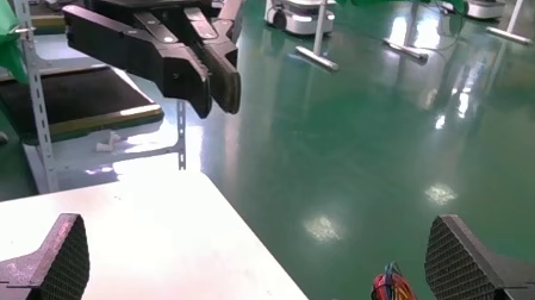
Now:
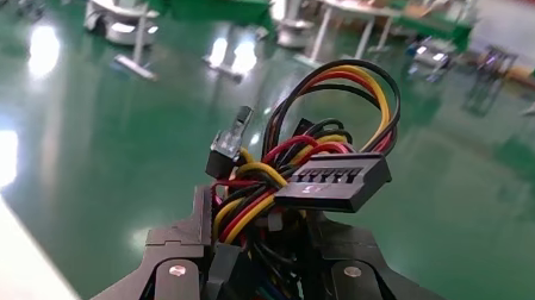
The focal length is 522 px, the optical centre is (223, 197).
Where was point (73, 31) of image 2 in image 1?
[253, 27]
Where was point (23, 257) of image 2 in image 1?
[241, 241]
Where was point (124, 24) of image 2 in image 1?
[303, 14]
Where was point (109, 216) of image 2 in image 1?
[297, 203]
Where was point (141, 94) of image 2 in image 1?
[321, 83]
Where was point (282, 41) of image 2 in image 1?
[473, 12]
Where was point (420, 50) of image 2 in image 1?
out of view
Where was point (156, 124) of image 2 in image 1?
[338, 112]
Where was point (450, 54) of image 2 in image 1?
out of view
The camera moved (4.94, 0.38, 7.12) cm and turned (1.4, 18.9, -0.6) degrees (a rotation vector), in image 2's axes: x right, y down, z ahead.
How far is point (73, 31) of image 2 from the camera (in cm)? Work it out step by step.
In image 1: (253, 27)
Lens distortion: small
Corrected for the turn = (253, 27) rotated by (-1.4, -18.9, 0.6) degrees = (79, 35)
Parallax in x = 79 − 73 = 6 px, too small to triangulate
Estimated depth ≈ 440.5 cm
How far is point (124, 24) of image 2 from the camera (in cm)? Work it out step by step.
In image 1: (303, 14)
Lens distortion: small
Corrected for the turn = (303, 14) rotated by (-1.4, -18.9, 0.6) degrees = (131, 28)
Parallax in x = 131 − 124 = 7 px, too small to triangulate
Estimated depth ≈ 421.2 cm
